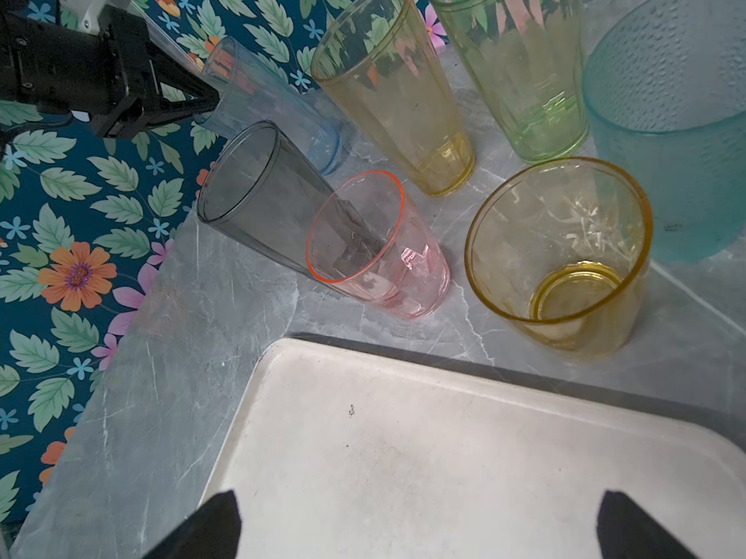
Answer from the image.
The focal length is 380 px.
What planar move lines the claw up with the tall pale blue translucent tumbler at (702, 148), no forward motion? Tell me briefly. Move the gripper 10.8cm right and 7.0cm up.
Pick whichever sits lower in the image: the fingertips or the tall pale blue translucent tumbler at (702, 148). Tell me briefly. The fingertips are lower in the image.
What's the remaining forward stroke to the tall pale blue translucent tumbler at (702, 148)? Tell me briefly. About 8.5cm.
